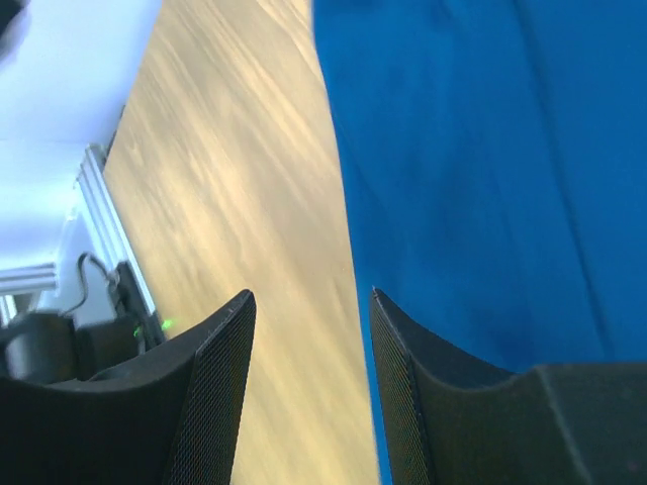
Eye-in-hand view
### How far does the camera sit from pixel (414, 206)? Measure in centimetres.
22.6

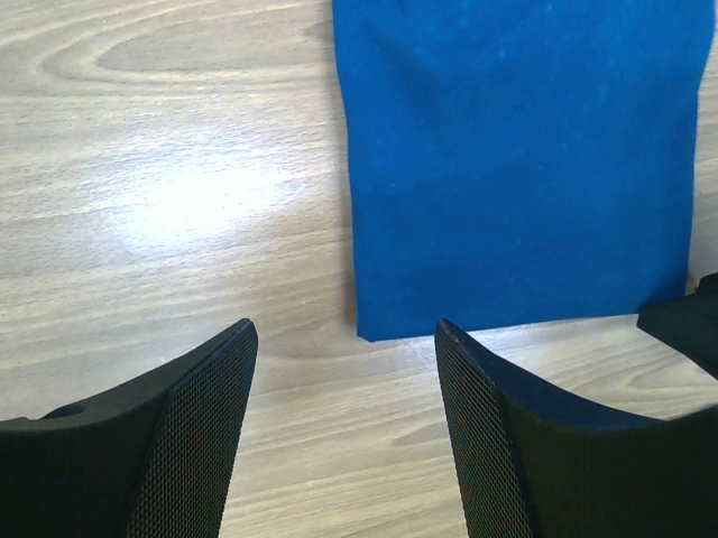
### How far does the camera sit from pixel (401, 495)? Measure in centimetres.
24.7

